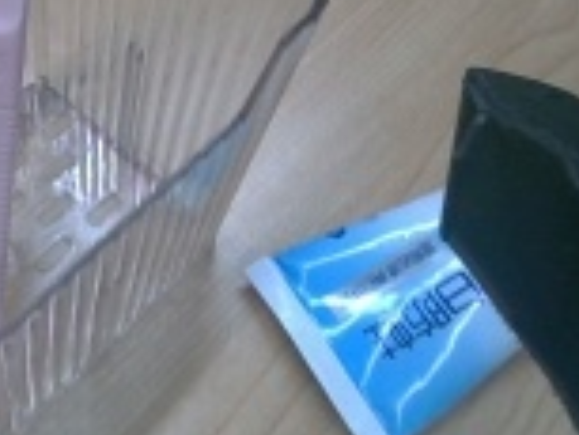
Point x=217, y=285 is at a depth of 236 mm.
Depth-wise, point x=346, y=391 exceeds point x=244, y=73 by 38 mm.
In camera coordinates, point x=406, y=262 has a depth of 235 mm.
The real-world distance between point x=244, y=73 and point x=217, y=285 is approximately 74 mm.
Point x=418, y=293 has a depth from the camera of 231 mm.
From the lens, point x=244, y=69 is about 182 mm away.
